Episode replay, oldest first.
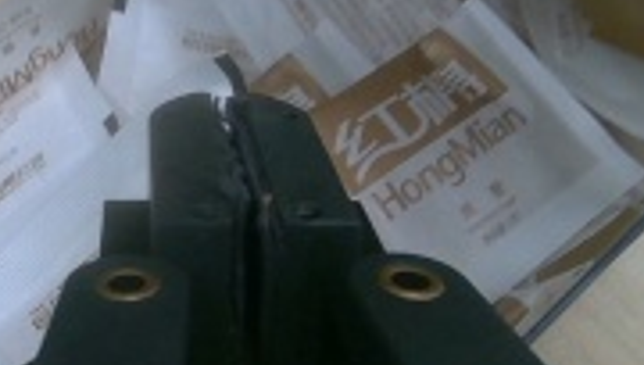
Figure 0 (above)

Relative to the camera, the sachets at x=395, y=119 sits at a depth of 15.7 centimeters.
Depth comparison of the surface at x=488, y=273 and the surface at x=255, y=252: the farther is the surface at x=488, y=273.
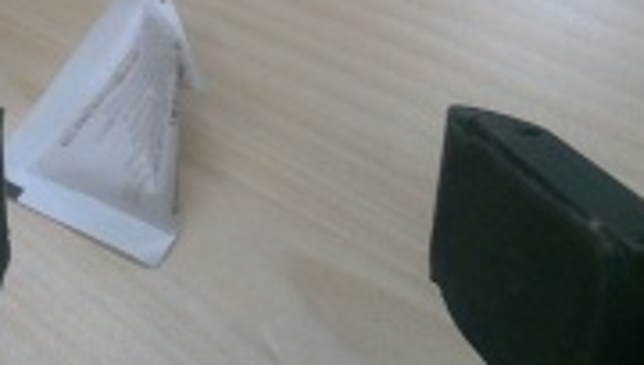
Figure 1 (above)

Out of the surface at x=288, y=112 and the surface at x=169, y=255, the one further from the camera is the surface at x=288, y=112.
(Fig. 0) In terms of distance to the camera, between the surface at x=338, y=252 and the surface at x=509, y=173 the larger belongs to the surface at x=509, y=173.
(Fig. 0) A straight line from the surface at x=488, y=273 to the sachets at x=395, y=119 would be 3.3 centimeters long.
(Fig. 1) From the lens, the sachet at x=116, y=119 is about 18.1 centimeters away.
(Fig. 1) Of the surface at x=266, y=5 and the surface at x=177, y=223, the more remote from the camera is the surface at x=266, y=5.
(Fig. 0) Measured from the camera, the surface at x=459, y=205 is 15.7 centimeters away.
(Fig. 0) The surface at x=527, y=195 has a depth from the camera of 16.4 centimeters.
